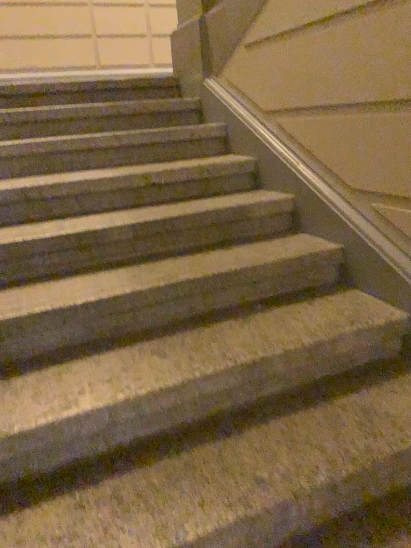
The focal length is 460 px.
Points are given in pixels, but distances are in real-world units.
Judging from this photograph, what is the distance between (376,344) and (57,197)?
1366 mm

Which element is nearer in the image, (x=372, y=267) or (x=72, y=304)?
(x=72, y=304)

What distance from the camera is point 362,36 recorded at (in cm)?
152

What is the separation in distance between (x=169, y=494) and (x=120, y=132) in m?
1.76

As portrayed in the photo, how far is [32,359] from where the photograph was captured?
1332mm

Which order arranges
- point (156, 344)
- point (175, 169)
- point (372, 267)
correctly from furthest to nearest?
point (175, 169) → point (372, 267) → point (156, 344)

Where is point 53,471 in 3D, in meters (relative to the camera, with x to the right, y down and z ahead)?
(-0.37, 0.49, 1.11)

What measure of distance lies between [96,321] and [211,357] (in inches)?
15.3

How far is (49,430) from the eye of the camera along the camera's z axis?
1.12 meters

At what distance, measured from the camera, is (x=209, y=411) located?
50.0 inches

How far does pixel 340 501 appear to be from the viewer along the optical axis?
1.07m

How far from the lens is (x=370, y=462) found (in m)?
1.12

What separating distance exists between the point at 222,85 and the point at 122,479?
206cm

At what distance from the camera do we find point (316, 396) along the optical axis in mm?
1371

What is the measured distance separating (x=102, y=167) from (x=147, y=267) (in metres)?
0.87

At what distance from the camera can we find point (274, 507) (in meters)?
1.01

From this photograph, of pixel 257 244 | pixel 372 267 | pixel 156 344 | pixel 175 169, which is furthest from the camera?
pixel 175 169

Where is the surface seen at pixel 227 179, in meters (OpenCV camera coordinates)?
(0.11, -0.43, 2.24)

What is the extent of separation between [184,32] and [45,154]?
1.30m

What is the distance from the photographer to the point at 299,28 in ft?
6.02

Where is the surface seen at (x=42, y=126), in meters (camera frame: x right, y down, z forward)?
(-0.85, -0.75, 2.41)

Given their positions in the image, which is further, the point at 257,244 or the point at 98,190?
the point at 98,190
